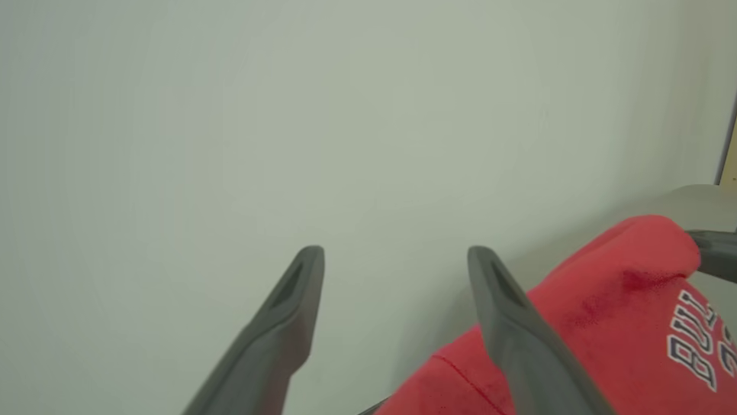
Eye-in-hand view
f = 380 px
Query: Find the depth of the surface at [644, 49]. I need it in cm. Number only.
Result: 90.5
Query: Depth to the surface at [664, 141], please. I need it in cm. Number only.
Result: 112.5
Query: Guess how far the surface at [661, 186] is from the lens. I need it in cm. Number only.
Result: 120.2
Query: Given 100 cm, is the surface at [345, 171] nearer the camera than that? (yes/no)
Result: Yes.
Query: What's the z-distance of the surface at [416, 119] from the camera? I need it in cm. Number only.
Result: 60.7
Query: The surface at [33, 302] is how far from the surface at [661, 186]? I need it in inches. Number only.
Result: 62.8
